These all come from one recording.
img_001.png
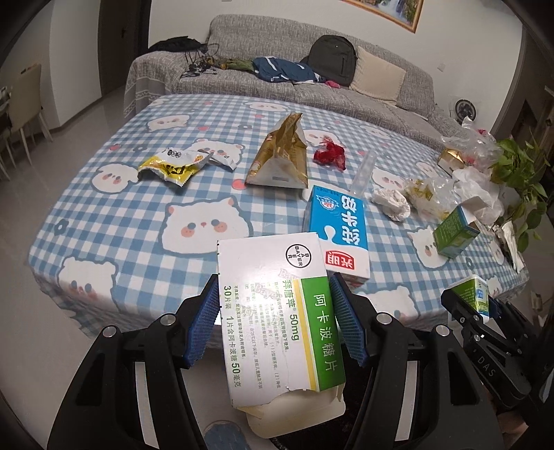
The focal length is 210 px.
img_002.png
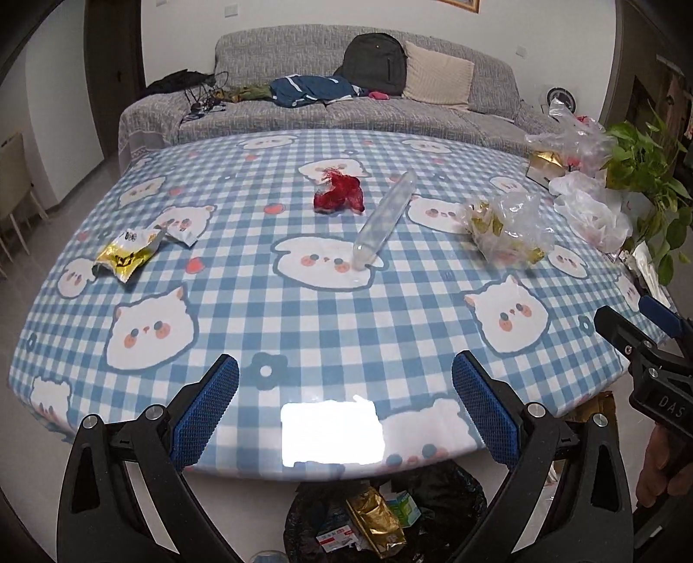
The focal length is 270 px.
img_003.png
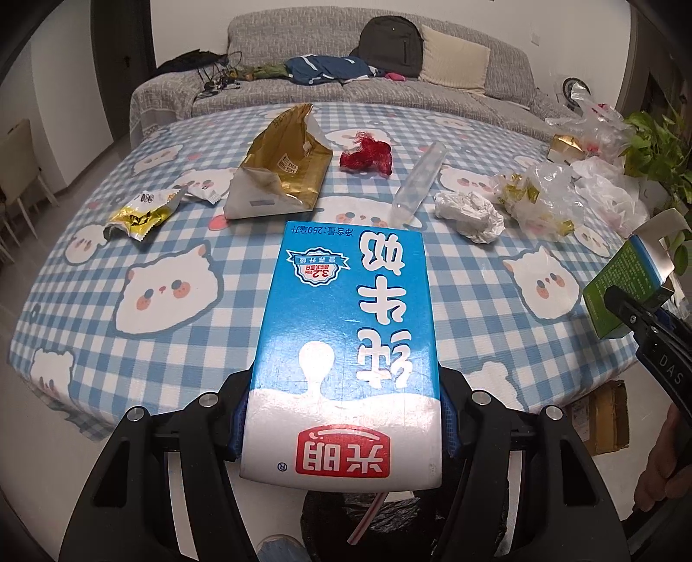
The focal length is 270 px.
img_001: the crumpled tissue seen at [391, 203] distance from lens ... 286 millimetres
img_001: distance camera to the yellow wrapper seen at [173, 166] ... 258 millimetres
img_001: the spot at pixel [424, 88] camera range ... 1223 millimetres
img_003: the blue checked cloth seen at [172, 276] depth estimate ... 187 millimetres
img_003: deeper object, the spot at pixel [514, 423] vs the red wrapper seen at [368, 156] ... The red wrapper seen at [368, 156]
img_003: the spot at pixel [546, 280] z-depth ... 203 millimetres
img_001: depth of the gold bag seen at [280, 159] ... 240 millimetres
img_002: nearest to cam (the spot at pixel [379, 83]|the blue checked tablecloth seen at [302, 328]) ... The blue checked tablecloth seen at [302, 328]
